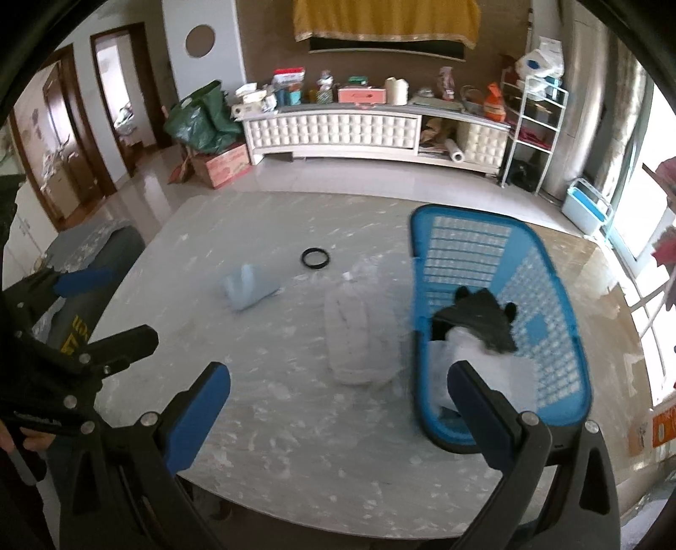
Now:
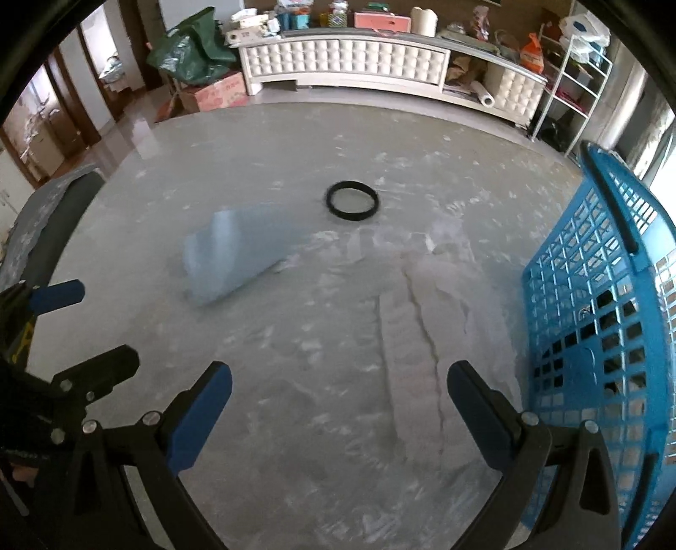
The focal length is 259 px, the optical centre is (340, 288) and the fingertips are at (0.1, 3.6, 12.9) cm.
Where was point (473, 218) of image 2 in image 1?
[388, 262]
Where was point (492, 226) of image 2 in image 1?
[400, 265]
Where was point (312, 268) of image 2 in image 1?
[291, 293]
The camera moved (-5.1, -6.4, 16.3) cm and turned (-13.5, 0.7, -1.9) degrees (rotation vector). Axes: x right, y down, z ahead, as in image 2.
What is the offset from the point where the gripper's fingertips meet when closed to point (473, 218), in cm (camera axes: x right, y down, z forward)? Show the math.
Same point in image 1: (388, 262)
Lens distortion: too large to triangulate
Depth: about 20.3 cm
Right of the camera: about 11.9 cm
Down from the camera: about -6.2 cm
Offset = (right, down, depth) - fingertips = (11.9, -6.2, 20.3) - (0.1, 3.6, 12.9) = (11.8, -9.8, 7.4) cm
Would the fingertips close on that exact spot? no
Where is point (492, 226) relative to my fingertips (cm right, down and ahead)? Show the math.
Same point in image 1: (400, 265)
Lens distortion: too large to triangulate
Depth: about 19.9 cm
Right of the camera: about 13.6 cm
Down from the camera: about -5.6 cm
Offset = (right, down, depth) - fingertips = (13.6, -5.6, 19.9) - (0.1, 3.6, 12.9) = (13.5, -9.2, 7.0) cm
Would the fingertips close on that exact spot? no
